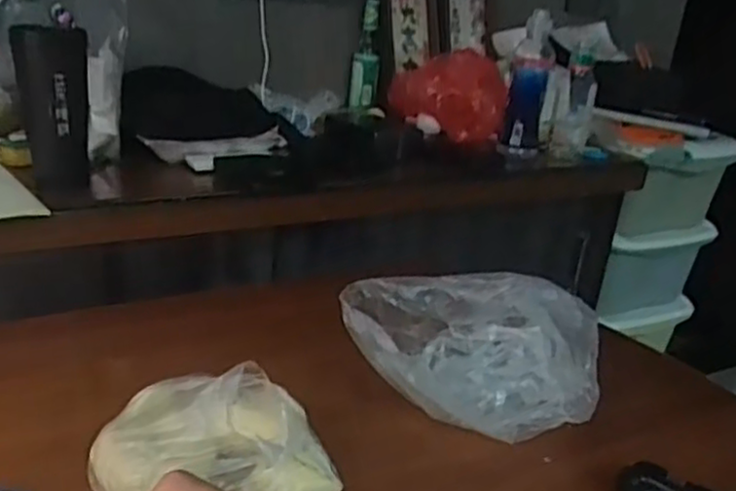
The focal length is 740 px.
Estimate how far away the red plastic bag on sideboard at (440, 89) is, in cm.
130.5
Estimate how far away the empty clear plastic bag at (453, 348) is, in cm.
67.5
